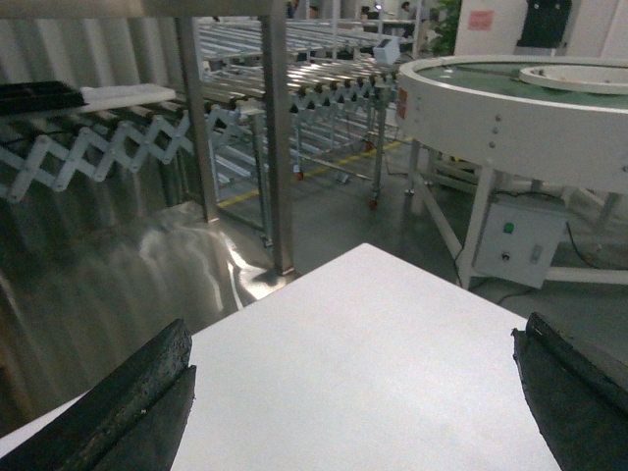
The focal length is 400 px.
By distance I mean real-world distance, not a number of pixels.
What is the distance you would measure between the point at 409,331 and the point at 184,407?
0.438 metres

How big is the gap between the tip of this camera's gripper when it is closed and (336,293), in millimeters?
472

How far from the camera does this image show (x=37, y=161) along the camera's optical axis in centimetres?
104.3

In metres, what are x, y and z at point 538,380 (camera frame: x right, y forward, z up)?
(0.051, 0.094, -0.033)

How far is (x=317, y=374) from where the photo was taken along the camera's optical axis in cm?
44.7

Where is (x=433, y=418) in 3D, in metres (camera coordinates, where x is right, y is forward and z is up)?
(0.111, 0.397, -0.177)

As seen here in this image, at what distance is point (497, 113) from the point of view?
1.413 m

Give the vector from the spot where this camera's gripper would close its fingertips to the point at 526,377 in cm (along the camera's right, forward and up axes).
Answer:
(4.4, 0.2, -1.2)

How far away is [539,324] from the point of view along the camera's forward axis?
95mm

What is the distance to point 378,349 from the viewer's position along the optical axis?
1.564ft

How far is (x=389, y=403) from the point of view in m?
0.413

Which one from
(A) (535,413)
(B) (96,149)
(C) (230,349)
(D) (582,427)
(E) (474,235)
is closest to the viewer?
(D) (582,427)

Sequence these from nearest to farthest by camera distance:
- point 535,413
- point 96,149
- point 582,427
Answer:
1. point 582,427
2. point 535,413
3. point 96,149

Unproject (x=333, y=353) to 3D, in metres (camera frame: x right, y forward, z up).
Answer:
(0.012, 0.473, -0.132)

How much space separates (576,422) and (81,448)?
0.092 meters

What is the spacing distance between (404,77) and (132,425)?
2.004 m

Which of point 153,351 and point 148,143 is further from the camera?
point 148,143

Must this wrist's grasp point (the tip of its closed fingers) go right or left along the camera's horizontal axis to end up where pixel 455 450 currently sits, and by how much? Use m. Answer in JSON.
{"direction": "right", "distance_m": 0.115}

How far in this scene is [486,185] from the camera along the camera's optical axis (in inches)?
60.78

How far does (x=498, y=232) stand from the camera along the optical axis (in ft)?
5.256

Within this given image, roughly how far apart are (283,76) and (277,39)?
0.074m

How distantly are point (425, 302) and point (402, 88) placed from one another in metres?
1.581

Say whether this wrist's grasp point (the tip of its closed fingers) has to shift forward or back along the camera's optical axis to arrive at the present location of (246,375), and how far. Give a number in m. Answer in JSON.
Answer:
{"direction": "forward", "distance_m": 0.345}

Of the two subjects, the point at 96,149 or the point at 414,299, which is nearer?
the point at 414,299

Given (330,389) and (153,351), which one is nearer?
(153,351)

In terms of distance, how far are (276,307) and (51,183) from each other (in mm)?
903

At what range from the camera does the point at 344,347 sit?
480mm
